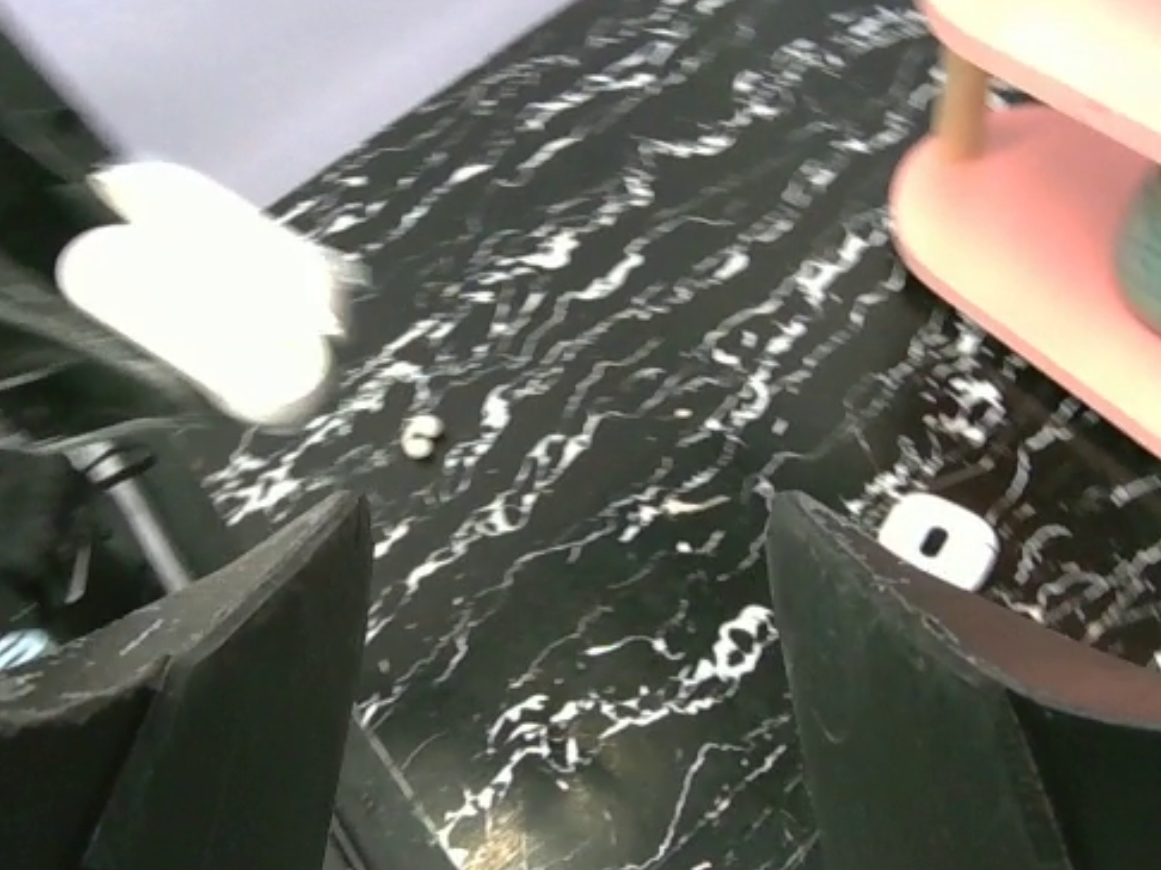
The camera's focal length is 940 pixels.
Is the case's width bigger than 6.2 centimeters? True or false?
false

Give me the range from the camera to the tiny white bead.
~61.2 centimeters

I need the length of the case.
~6.6 centimeters

